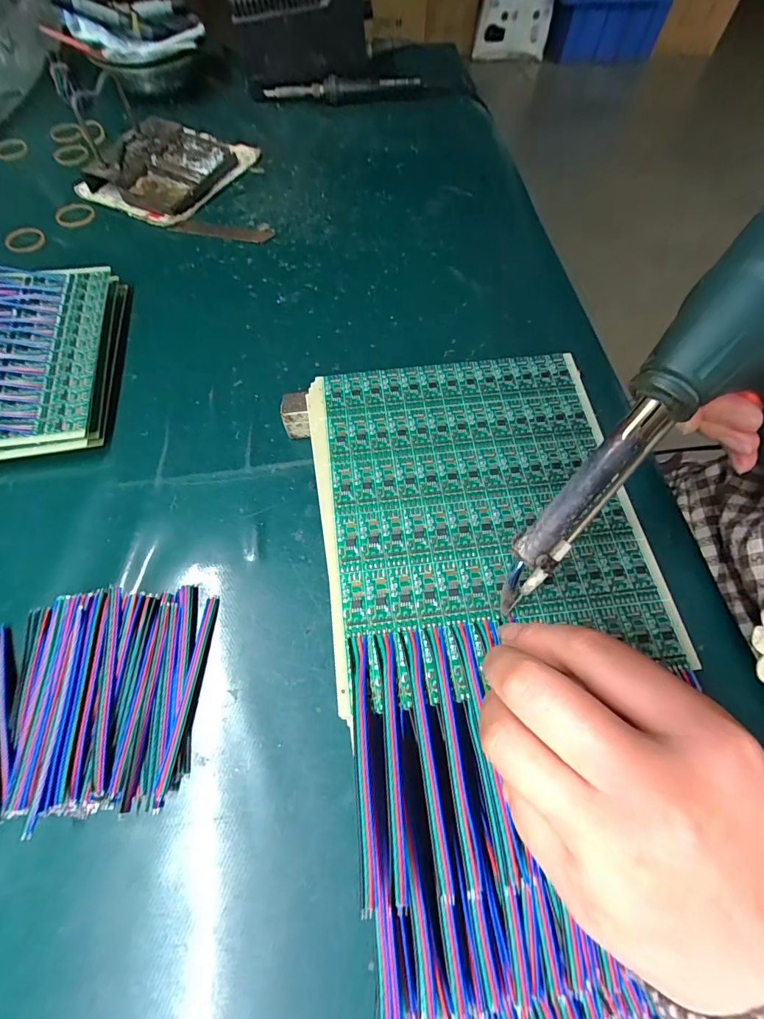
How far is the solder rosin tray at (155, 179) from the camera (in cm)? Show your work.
Endpoints: (74, 190), (260, 152)
Real span ≈ 19.1 cm
Span in the image = sqrt((260 - 74)^2 + (190 - 152)^2) = 190 px
Focal length ≈ 430 px
Distance from the camera = focal length * real span / span in the image = 430 * 19.1 / 190 = 43.2 cm
